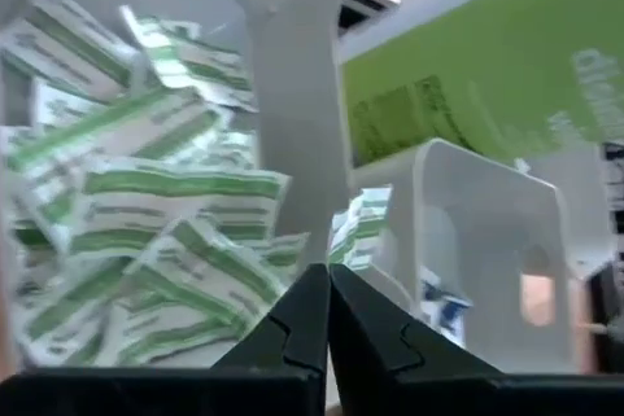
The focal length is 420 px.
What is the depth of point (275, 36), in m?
0.213
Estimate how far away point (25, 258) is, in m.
0.127
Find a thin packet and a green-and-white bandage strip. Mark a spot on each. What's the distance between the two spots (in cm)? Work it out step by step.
Thin packet: pixel (151, 123), depth ≈ 15.6 cm
Green-and-white bandage strip: pixel (139, 193), depth ≈ 13.4 cm
Difference in the image plane ≈ 2.8 cm
Depth difference = 15.6 - 13.4 = 2.2 cm
Total distance = √(difference in the image plane² + depth difference²) = √(2.8² + 2.2²) = 3.6 cm
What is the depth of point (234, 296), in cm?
17.1
